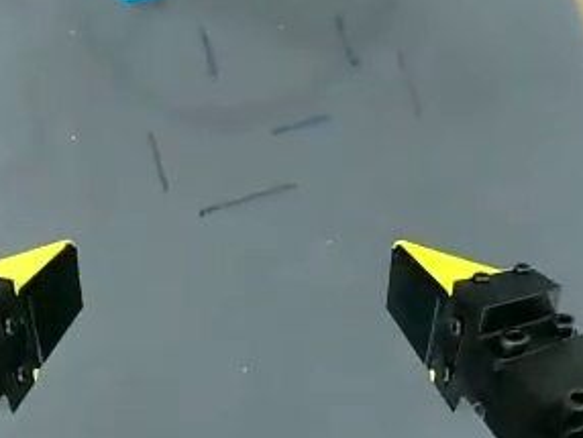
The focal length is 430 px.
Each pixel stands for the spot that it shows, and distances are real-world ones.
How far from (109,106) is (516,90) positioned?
0.890ft

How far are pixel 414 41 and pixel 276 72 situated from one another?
93mm

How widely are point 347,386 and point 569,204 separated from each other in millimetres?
208

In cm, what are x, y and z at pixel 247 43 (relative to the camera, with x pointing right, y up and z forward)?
(-2.5, 10.2, 23.7)

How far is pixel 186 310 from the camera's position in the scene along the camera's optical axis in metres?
0.256

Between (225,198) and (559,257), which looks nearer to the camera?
(225,198)

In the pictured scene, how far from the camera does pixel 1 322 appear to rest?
0.216 ft

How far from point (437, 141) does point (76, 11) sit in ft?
0.800

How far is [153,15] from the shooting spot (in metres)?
0.227

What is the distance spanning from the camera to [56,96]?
227 millimetres

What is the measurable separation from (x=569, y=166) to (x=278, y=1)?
0.248 metres

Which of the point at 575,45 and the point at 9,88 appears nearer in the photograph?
the point at 9,88

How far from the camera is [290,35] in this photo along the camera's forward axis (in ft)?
0.786

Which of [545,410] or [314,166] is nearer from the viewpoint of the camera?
[545,410]

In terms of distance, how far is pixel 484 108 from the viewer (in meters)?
0.263

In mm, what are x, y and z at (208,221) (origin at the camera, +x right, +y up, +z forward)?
(-48, -2, 250)

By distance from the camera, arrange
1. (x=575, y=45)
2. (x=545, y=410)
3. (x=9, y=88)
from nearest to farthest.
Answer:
(x=545, y=410)
(x=9, y=88)
(x=575, y=45)

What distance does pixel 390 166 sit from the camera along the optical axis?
25.9 centimetres

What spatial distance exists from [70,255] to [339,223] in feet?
0.599

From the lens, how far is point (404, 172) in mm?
261

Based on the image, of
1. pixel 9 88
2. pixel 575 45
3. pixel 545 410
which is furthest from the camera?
pixel 575 45

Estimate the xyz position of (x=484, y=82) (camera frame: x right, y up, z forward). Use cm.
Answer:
(13.2, 8.4, 26.1)

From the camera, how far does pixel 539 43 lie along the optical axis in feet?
0.863
